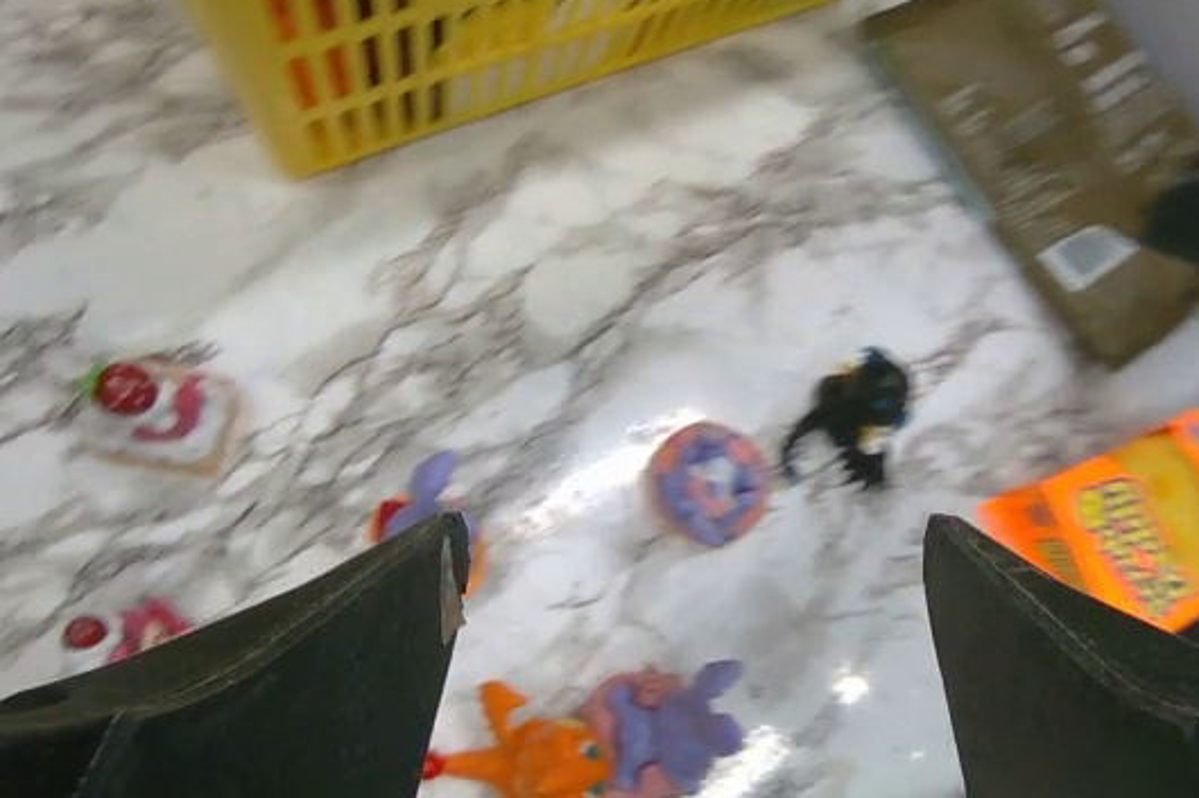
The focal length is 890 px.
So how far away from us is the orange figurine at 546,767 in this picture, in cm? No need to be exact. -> About 35cm.
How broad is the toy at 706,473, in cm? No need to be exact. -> My estimate is 6cm.
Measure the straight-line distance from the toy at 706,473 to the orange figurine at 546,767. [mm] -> Around 148mm.
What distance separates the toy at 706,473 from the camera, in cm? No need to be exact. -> 42cm or so.
